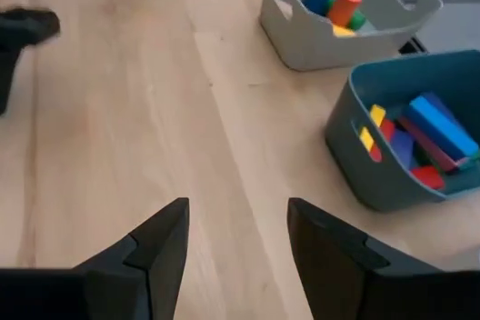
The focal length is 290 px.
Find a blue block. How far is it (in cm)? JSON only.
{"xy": [444, 133], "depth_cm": 29.6}
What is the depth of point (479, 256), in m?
0.283
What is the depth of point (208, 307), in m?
0.231
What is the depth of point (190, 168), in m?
0.289
